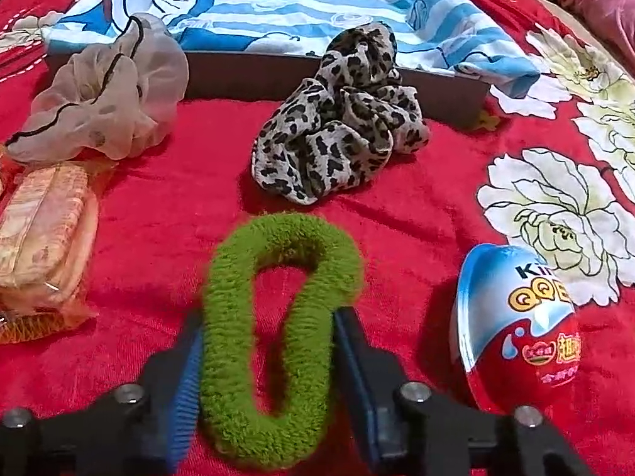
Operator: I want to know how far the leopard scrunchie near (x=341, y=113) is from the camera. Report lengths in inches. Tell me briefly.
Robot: Roughly 6.4 inches.
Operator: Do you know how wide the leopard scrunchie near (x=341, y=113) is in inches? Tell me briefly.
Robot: Probably around 2.2 inches.
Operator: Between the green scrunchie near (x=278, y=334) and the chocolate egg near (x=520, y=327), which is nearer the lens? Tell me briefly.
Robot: It's the chocolate egg.
